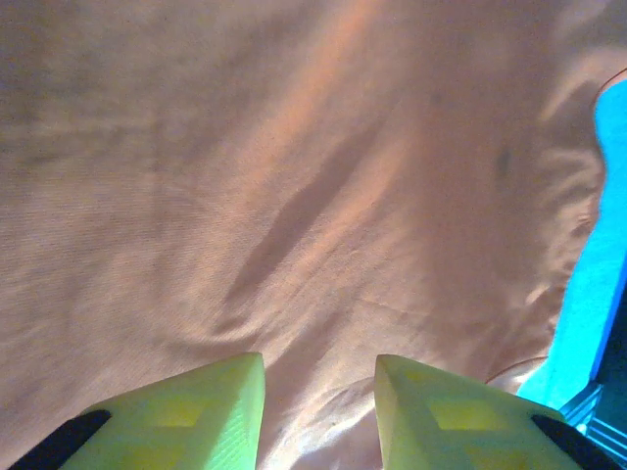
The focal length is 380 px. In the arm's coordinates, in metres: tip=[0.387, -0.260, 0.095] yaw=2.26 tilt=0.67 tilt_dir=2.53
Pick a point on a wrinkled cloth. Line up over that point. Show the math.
Wrinkled cloth: at (320, 185)
Going straight down, the gripper lands at: (199, 270)
Offset right in the picture ≈ 0.061 m
Offset up in the picture ≈ 0.029 m
Picture right, in the arm's axes = (cos(yaw), sin(yaw)) = (cos(2.26), sin(2.26)) = (-0.636, 0.772)
Picture up, in the arm's axes = (-sin(yaw), cos(yaw)) = (-0.772, -0.636)
Move = offset right × picture right + offset up × picture up = 0.061 × (-0.636, 0.772) + 0.029 × (-0.772, -0.636) = (-0.061, 0.029) m
New position = tip + move = (0.387, -0.260) + (-0.061, 0.029) = (0.326, -0.231) m
Length of the move = √((-0.061)² + 0.029²) = 0.068 m
Lined up to begin with (within 0.02 m)? 0.068 ≥ 0.02, so no
